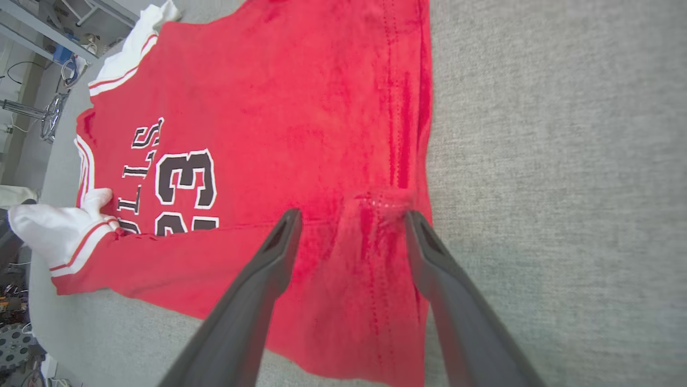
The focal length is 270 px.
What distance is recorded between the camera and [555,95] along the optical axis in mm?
110

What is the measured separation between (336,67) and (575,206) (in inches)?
5.39

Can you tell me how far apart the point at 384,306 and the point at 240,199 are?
4.34 inches

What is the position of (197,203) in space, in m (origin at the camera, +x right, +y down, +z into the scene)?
(-0.108, 0.009, 0.195)

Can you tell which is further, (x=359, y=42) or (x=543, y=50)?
(x=359, y=42)

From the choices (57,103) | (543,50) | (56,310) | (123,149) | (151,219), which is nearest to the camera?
(543,50)

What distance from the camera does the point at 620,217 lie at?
0.309 feet

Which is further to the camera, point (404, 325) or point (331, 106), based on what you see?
point (331, 106)

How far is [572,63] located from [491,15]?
0.045 m

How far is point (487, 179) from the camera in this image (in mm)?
116

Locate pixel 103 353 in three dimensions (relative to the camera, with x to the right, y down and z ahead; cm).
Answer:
(-25.1, 17.0, 26.2)

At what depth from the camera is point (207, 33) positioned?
0.711ft

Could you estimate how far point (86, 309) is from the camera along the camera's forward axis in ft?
0.924

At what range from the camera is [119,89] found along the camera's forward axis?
29.5 centimetres

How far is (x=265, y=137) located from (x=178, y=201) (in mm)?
99

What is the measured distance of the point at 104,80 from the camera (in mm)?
313

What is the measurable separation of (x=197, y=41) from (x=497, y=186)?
0.248 metres

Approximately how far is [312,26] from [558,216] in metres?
0.175

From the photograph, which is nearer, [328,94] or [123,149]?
[328,94]

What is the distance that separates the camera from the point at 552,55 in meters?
0.113

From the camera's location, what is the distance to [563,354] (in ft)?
0.316

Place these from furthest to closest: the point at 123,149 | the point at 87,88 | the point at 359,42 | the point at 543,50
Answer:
the point at 87,88 → the point at 123,149 → the point at 359,42 → the point at 543,50

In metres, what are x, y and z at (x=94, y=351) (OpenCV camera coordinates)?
(-0.272, 0.176, 0.273)
